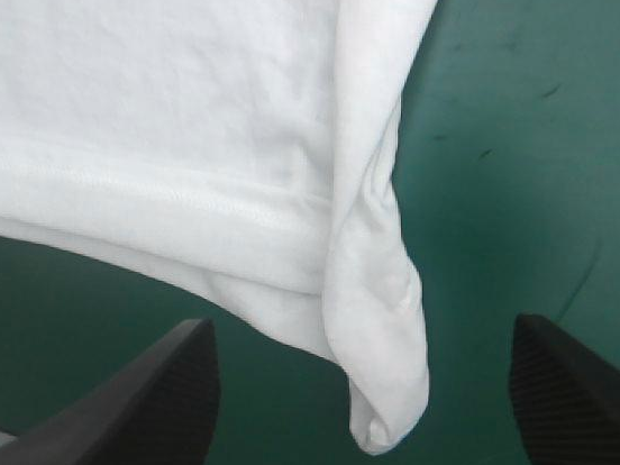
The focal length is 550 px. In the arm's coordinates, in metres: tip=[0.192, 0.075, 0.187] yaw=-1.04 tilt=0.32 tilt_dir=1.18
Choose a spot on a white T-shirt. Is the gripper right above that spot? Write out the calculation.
White T-shirt: pixel (197, 119)
Going straight down, the gripper lands at: (404, 268)
Offset right in the picture ≈ -0.090 m
Offset up in the picture ≈ 0.058 m
Picture right, in the arm's axes = (cos(yaw), sin(yaw)) = (cos(-1.04), sin(-1.04)) = (0.506, -0.862)
Picture up, in the arm's axes = (-sin(yaw), cos(yaw)) = (0.862, 0.506)
Move = offset right × picture right + offset up × picture up = -0.090 × (0.506, -0.862) + 0.058 × (0.862, 0.506) = (0.004, 0.107) m
Goal = tip + move = (0.192, 0.075) + (0.004, 0.107) = (0.196, 0.182) m
Distance to move = √(0.004² + 0.107²) = 0.107 m
Lined up (within 0.02 m)? 0.107 ≥ 0.02, so no
